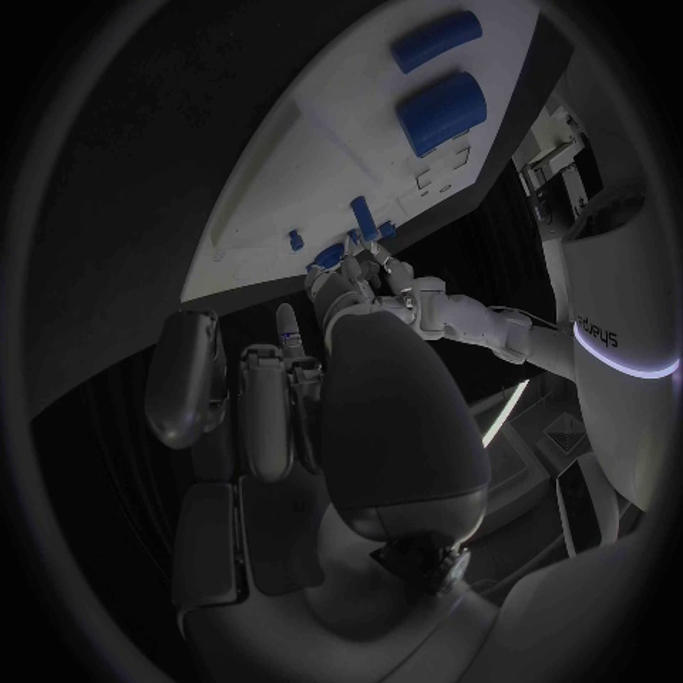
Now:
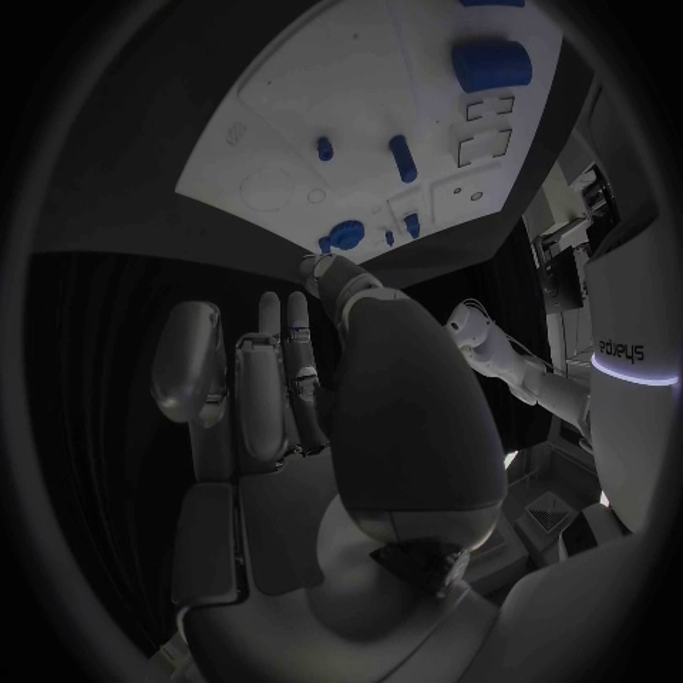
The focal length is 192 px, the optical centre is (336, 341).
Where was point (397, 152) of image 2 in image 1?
[358, 216]
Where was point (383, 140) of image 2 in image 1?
[343, 206]
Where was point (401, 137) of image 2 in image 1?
[360, 197]
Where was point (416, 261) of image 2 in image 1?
[399, 238]
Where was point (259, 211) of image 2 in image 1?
[252, 277]
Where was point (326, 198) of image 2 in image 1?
[305, 247]
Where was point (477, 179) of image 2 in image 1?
[442, 181]
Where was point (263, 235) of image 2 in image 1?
[259, 283]
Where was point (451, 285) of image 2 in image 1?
[442, 231]
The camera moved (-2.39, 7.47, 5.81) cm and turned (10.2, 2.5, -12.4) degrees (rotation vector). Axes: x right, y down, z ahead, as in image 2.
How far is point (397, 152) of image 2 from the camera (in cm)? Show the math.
Match in image 1: (358, 216)
Lens distortion: too large to triangulate
Depth by eye ≈ 13.7 cm
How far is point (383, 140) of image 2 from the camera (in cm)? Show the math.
Match in image 1: (343, 206)
Lens distortion: too large to triangulate
Depth by eye ≈ 13.8 cm
